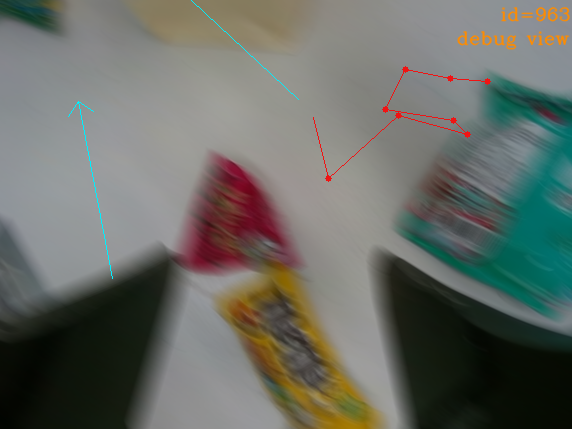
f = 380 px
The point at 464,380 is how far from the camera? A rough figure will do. 3 in
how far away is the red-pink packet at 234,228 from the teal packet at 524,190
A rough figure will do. 8 in
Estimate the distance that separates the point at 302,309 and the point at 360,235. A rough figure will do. 3 in
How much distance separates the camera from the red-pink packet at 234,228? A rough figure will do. 10 in
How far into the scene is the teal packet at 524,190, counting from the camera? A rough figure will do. 10 in
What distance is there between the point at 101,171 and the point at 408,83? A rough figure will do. 10 in
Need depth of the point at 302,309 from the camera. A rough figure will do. 11 in
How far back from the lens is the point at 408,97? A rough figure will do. 11 in
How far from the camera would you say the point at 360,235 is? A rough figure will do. 11 in
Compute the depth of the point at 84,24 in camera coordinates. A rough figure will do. 12 in
